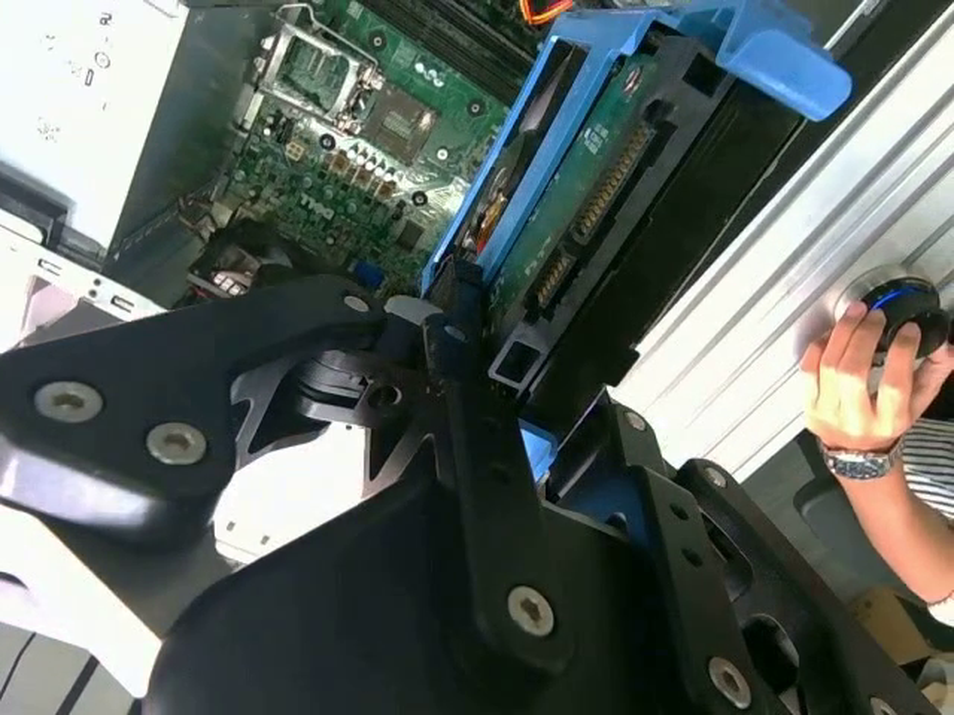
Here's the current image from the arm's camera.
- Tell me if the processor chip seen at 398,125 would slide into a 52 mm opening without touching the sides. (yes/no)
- Yes.
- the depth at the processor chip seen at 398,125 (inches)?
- The processor chip seen at 398,125 sits about 16 in away.
